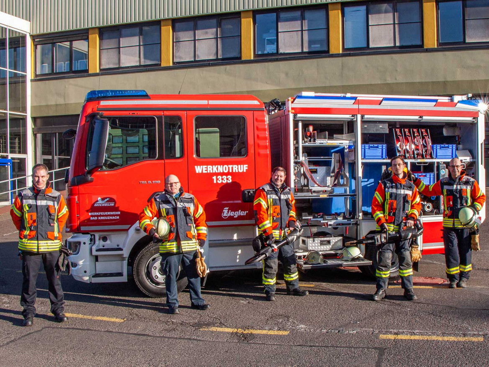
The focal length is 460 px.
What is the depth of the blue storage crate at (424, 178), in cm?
726.2
